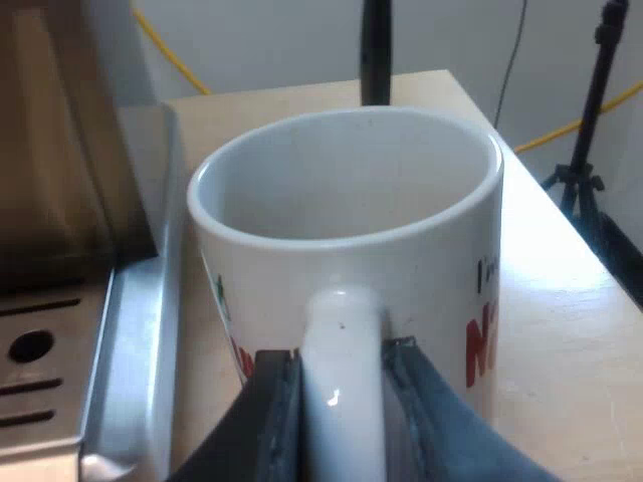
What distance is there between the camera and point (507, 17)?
1.035m

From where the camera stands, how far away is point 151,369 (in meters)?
0.264

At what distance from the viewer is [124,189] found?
305 millimetres

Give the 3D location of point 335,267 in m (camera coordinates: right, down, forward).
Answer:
(0.001, 0.003, 0.138)

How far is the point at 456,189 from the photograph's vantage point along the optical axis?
19.0 cm

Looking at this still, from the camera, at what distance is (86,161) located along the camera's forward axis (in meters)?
0.293

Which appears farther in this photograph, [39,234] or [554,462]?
[39,234]

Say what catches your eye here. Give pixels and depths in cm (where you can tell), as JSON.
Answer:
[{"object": "handle", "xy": [342, 341], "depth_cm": 11.6}, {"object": "mug", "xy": [352, 231]}]

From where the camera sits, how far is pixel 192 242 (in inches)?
16.39

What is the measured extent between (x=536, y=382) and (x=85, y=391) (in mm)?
213

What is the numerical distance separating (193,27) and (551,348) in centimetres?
80.4

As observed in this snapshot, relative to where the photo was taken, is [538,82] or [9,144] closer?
[9,144]

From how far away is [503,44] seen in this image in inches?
41.98

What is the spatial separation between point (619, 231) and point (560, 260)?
1128mm

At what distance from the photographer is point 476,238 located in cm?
15.7

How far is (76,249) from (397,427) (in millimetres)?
269

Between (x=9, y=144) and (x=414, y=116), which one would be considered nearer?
(x=414, y=116)

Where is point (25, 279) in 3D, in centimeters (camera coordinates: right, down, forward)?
(-15.0, 1.4, 30.4)
